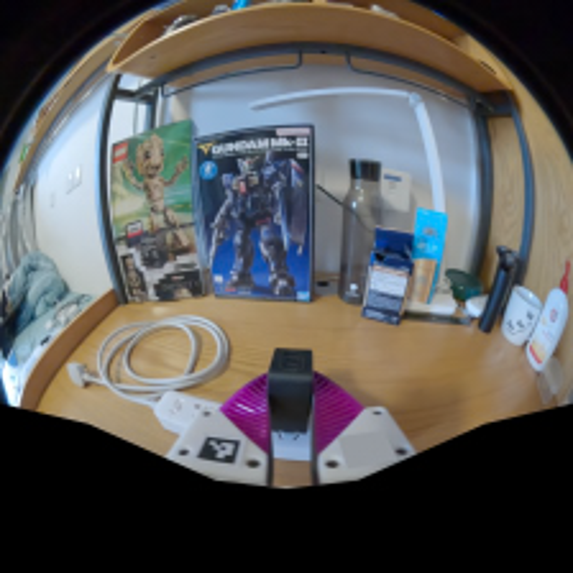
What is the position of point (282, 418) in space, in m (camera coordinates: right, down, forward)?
(-0.003, 0.084, 0.124)

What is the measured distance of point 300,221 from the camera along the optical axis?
1.101ft

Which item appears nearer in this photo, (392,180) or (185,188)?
(185,188)

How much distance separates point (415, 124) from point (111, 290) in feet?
2.68

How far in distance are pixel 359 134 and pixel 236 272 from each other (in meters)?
0.41

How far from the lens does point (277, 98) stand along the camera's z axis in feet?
0.99

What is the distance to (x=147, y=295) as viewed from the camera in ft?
1.34

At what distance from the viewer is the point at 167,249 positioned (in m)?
0.39

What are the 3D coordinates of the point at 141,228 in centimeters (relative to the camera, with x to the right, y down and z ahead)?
(-28.4, -11.1, 36.0)

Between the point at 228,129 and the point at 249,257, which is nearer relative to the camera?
the point at 249,257

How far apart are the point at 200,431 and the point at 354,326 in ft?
0.99

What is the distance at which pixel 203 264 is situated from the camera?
40.8 cm

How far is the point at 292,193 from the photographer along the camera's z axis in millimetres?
314

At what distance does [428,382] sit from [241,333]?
278 mm

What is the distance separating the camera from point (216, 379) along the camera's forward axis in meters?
0.25

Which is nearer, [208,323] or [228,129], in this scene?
[208,323]

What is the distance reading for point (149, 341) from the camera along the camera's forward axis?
0.31 m

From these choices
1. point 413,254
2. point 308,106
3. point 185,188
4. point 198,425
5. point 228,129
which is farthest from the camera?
point 228,129

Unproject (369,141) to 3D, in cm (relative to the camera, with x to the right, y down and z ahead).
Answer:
(18.6, -32.5, 40.2)

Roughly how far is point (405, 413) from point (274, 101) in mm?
521

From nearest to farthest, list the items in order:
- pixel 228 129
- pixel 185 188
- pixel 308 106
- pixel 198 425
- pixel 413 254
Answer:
pixel 198 425, pixel 413 254, pixel 185 188, pixel 308 106, pixel 228 129

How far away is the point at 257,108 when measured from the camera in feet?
1.08

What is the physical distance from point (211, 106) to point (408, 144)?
19.36 inches
